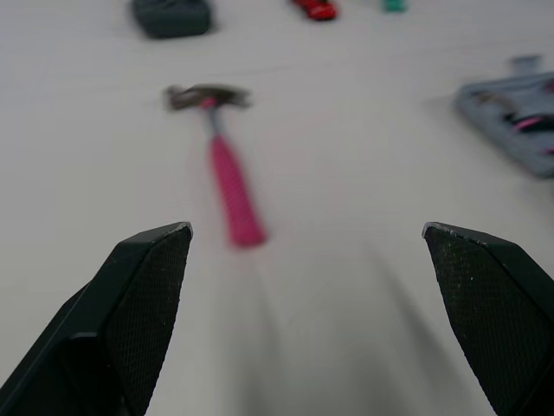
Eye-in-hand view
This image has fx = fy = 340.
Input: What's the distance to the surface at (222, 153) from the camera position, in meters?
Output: 0.253 meters
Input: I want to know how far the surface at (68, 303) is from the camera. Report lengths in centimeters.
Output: 6.2 centimeters
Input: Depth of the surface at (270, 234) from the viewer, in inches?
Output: 8.3 inches
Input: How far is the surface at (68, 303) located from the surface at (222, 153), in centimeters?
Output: 19.9 centimeters
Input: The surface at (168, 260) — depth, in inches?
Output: 3.3 inches
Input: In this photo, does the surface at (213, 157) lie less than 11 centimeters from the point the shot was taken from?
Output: No
